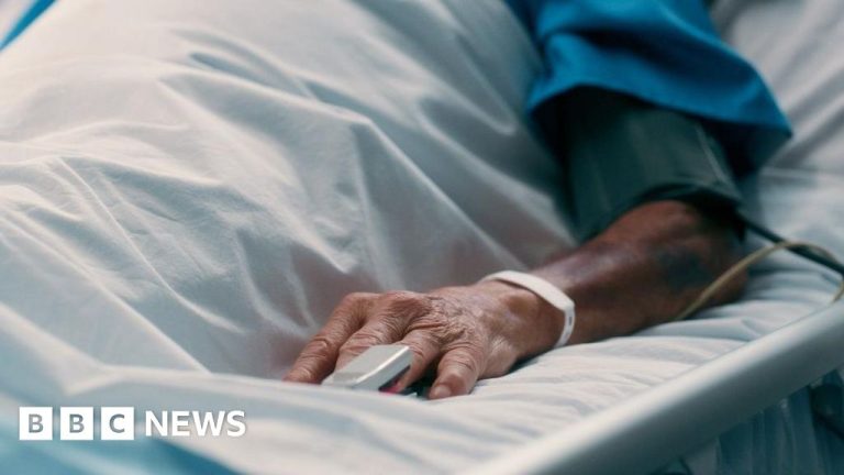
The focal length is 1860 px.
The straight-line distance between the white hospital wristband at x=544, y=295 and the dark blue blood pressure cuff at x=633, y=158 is 22 cm.
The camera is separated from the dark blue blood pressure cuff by 139 cm.
